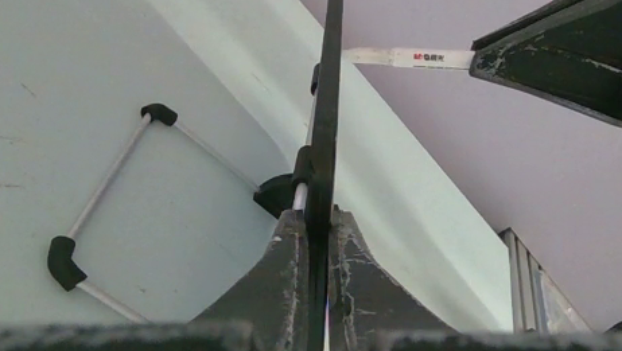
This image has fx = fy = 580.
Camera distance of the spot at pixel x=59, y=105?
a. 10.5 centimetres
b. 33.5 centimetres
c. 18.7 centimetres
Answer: b.
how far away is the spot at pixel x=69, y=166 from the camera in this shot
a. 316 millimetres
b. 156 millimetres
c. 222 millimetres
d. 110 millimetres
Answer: a.
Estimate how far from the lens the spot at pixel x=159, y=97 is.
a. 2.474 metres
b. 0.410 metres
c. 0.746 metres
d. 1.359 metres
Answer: b.
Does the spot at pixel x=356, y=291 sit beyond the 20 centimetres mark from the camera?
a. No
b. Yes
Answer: a.
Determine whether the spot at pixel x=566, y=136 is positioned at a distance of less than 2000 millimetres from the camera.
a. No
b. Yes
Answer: b.
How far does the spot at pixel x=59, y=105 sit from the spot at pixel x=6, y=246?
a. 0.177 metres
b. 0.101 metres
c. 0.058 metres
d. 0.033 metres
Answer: b.
